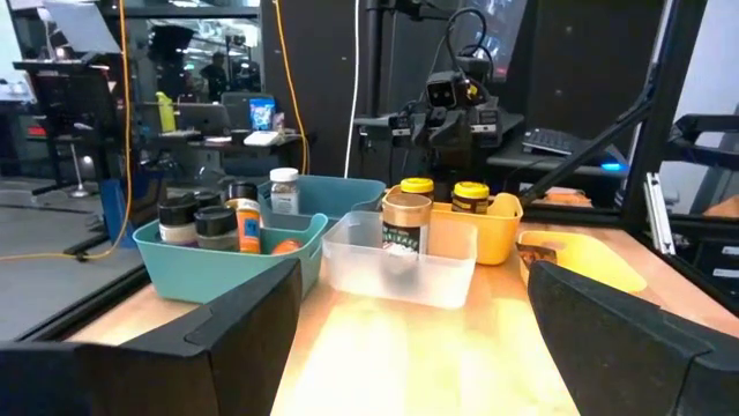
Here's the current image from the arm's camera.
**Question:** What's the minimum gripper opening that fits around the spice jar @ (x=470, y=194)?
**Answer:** 1.9 inches

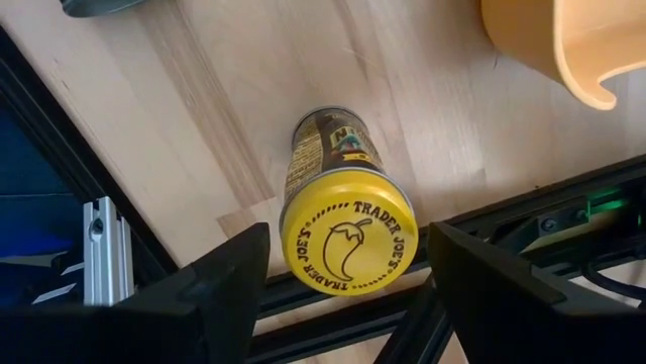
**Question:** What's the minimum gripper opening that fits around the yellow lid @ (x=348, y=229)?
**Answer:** 1.7 inches

